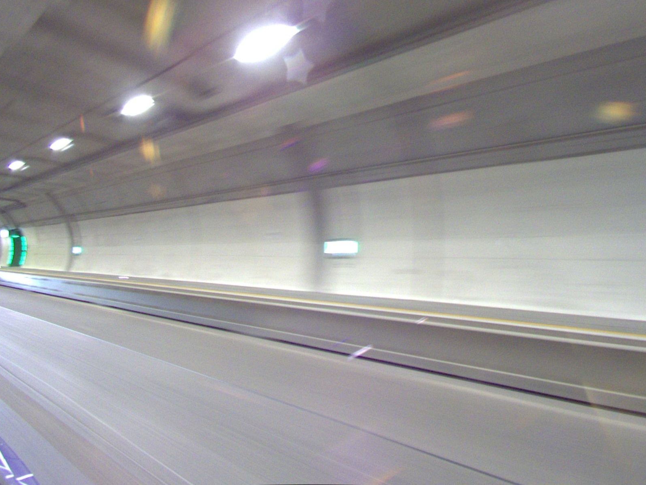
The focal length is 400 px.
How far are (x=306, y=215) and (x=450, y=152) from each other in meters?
4.73

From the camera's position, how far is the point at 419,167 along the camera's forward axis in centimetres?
965

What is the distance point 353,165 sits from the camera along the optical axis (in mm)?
10659

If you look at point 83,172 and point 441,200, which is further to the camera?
point 83,172

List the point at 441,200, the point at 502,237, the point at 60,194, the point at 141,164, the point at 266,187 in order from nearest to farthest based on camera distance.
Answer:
the point at 502,237, the point at 441,200, the point at 266,187, the point at 141,164, the point at 60,194

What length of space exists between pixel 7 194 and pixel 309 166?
20798 millimetres

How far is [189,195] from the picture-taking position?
51.1 ft

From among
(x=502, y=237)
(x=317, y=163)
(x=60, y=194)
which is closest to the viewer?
(x=502, y=237)

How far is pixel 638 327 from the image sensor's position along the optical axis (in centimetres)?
686

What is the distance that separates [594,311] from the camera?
7.55 metres

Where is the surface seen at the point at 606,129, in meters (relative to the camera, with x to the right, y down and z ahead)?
(5.05, -1.96, 7.32)

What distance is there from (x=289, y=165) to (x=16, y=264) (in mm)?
32330

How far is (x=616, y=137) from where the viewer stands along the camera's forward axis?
23.9ft

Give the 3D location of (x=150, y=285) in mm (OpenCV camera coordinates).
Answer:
(-6933, 1683, 16003)

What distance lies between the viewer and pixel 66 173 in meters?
16.8

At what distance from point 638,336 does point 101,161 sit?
52.5ft

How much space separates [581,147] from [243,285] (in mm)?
10272

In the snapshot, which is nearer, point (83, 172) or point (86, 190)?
point (83, 172)

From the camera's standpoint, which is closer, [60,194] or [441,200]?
[441,200]

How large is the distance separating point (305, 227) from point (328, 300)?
2.55 metres

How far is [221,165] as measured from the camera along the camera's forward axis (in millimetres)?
13541

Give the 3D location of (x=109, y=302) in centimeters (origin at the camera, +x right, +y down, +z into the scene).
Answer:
(-534, 147, 991)

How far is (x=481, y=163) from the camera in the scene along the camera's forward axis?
345 inches
